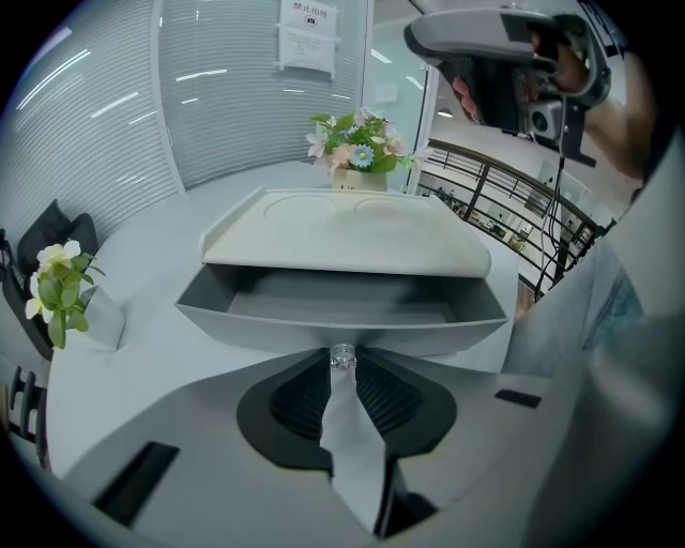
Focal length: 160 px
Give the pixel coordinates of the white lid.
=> (343, 230)
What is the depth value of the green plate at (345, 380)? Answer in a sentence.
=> There isn't a green plate in this view.
